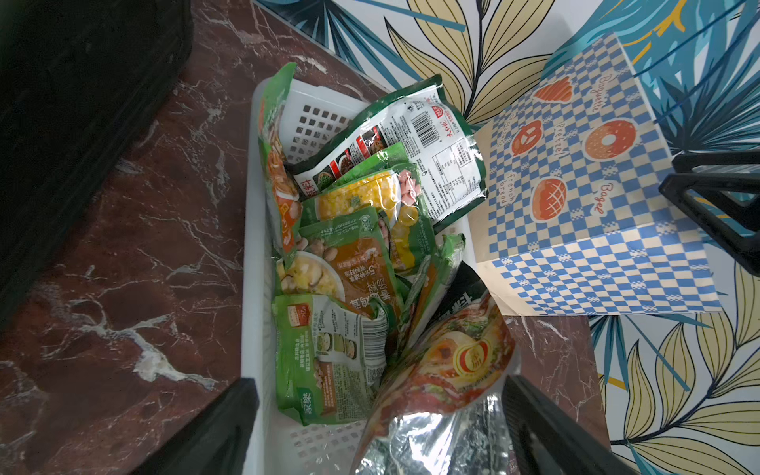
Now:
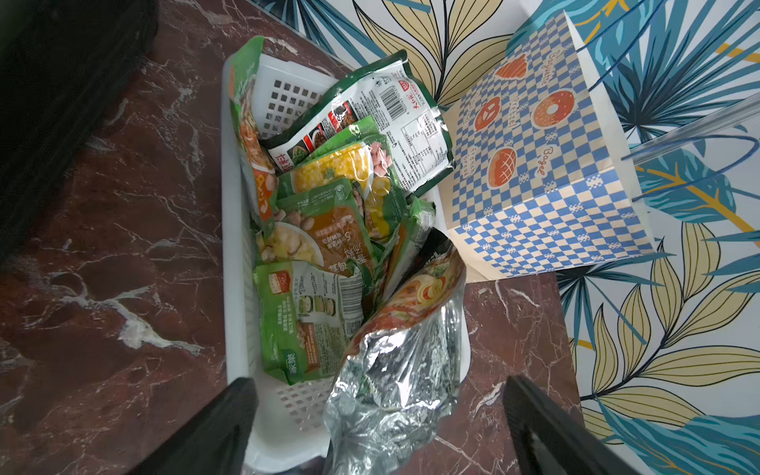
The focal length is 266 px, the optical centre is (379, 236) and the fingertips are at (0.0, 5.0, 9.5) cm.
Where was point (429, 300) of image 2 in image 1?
[468, 373]
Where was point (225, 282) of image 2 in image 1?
[243, 311]
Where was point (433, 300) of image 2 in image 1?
[474, 376]
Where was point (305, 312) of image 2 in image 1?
[323, 350]
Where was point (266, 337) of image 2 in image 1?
[282, 372]
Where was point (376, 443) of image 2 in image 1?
out of view
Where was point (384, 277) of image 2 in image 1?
[410, 321]
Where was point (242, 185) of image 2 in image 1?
[266, 214]
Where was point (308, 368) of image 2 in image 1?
[324, 411]
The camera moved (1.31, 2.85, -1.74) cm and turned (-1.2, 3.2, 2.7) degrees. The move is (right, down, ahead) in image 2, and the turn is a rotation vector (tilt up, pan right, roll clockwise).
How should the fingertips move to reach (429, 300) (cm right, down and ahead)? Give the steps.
Same point in image 1: (468, 373)
Lens distortion: small
Without the rotation = (468, 373) rotated by (1.2, -3.2, -2.7) degrees = (457, 360)
Shift in y = 360 - 300 = 60 px
Pixels from centre = 360 - 236 = 124 px
Depth = (focal length × move down - pixels from centre × move ahead) / shift = (266 × 2.85 - 124 × (-1.74)) / 60 = (758.1 - (-215.76)) / 60 = 973.86 / 60 = 16.2 cm
Right of the camera ≈ 3.1 cm
Down from the camera ≈ 3.6 cm
Offset = (right, down, depth) - fingertips = (3.1, 3.6, 16.2) - (0.0, 5.0, 9.5) = (3.1, -1.4, 6.7) cm
Would closing now pinch that exact spot? no
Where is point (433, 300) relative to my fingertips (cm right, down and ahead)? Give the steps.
Same point in image 1: (474, 376)
Lens distortion: small
Without the rotation = (474, 376) rotated by (1.2, -3.2, -2.7) degrees = (463, 362)
Shift in y = 362 - 300 = 62 px
Pixels from centre = 362 - 236 = 126 px
Depth = (focal length × move down - pixels from centre × move ahead) / shift = (266 × 2.85 - 126 × (-1.74)) / 62 = (758.1 - (-219.24)) / 62 = 977.34 / 62 = 15.8 cm
Right of the camera ≈ 3.2 cm
Down from the camera ≈ 3.6 cm
Offset = (right, down, depth) - fingertips = (3.2, 3.6, 15.8) - (0.0, 5.0, 9.5) = (3.2, -1.4, 6.3) cm
Would closing now pinch that exact spot? no
